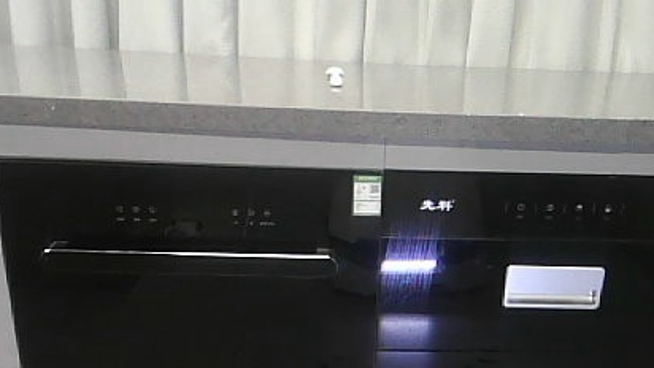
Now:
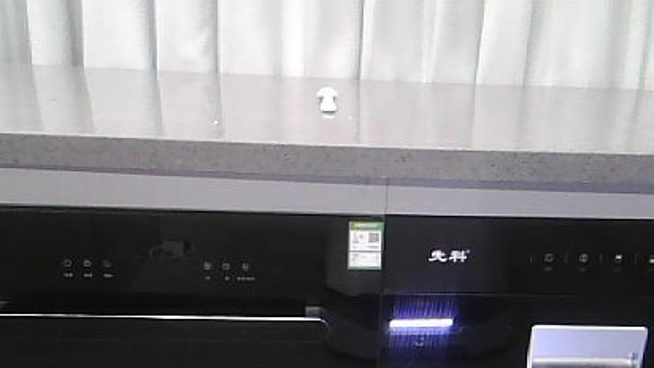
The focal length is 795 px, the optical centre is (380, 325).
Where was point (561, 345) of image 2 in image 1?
[531, 283]
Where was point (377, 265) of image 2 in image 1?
[376, 212]
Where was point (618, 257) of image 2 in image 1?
[579, 207]
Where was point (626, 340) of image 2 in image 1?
[586, 279]
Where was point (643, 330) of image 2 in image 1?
[601, 270]
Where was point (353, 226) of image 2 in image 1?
[357, 179]
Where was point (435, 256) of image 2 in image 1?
[426, 205]
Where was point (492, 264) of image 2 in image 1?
[473, 212]
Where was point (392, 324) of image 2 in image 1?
[387, 265]
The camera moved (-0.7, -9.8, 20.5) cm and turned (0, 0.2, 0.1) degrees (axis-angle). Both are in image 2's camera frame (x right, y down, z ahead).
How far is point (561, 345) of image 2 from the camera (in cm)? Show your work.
Same point in image 1: (531, 283)
Lens distortion: small
Without the rotation = (531, 283) rotated by (0, -0.2, -0.1) degrees = (528, 283)
Parallax in y = 283 - 345 = -62 px
Pixels from centre = 283 - 325 = -42 px
Depth = (focal length * move down - pixels from centre * move ahead) / parallax = (795 * (-9.8) - (-42) * 20.5) / (-62) = (-7791 - (-861)) / (-62) = -6930 / (-62) = 111.8 cm
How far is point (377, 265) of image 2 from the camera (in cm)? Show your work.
Same point in image 1: (376, 212)
Lens distortion: small
Without the rotation = (376, 212) rotated by (0, -0.2, -0.1) degrees = (373, 212)
Parallax in y = 212 - 265 = -53 px
Pixels from centre = 212 - 325 = -113 px
Depth = (focal length * move down - pixels from centre * move ahead) / parallax = (795 * (-9.8) - (-113) * 20.5) / (-53) = (-7791 - (-2316.5)) / (-53) = -5474.5 / (-53) = 103.3 cm
